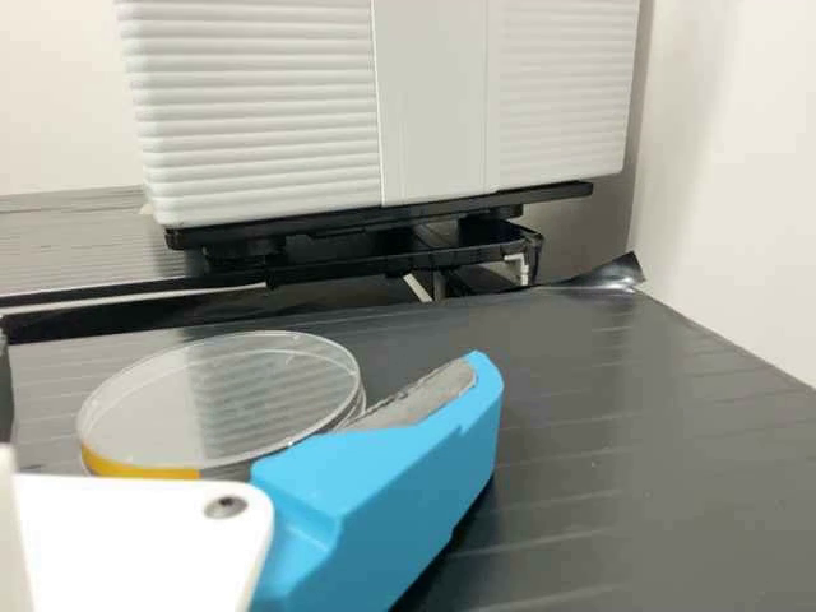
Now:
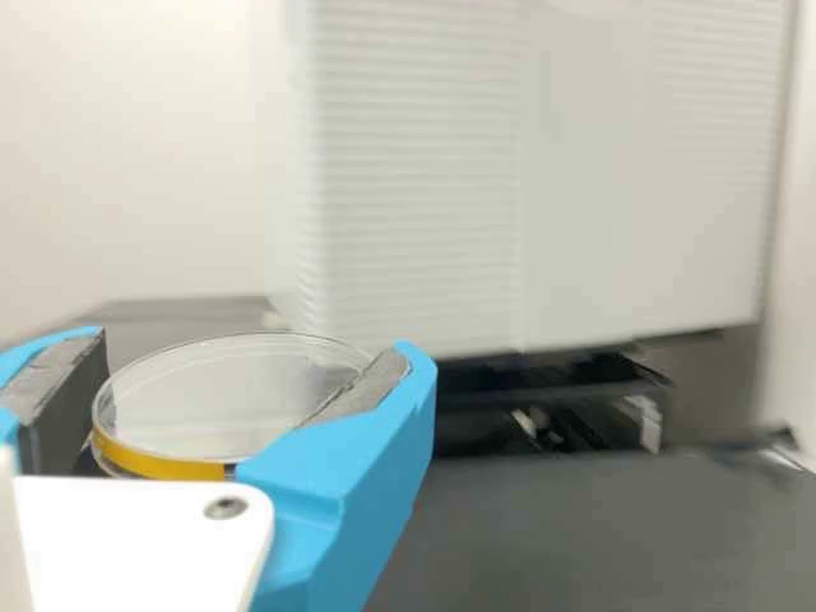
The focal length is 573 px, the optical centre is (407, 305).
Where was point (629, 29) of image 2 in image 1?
out of view
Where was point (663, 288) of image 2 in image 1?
[528, 138]
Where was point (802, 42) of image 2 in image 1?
out of view
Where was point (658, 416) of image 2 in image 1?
[526, 268]
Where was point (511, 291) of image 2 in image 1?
[373, 144]
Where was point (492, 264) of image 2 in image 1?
[350, 114]
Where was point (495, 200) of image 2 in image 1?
[347, 41]
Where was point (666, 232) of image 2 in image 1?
[528, 77]
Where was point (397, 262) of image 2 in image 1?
[243, 112]
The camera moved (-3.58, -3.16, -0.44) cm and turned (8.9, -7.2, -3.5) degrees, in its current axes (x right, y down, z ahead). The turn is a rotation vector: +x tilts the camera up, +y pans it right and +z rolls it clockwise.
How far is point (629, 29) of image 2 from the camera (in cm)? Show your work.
Same point in image 1: out of view, so can't triangulate
Depth ~ 32.8 cm
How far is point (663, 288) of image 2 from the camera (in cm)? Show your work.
Same point in image 1: (528, 138)
Lens distortion: small
With the camera's turn undone = (528, 138) rotated by (-8.9, 7.2, 3.5) degrees = (608, 237)
Shift in x = 608 - 663 = -55 px
Pixels from centre = 608 - 407 = 201 px
Depth = (focal length * move right - pixels from centre * move ahead) / shift = (573 * (-3.58) - 201 * (-0.44)) / (-55) = (-2051.34 - (-88.44)) / (-55) = -1962.9 / (-55) = 35.7 cm
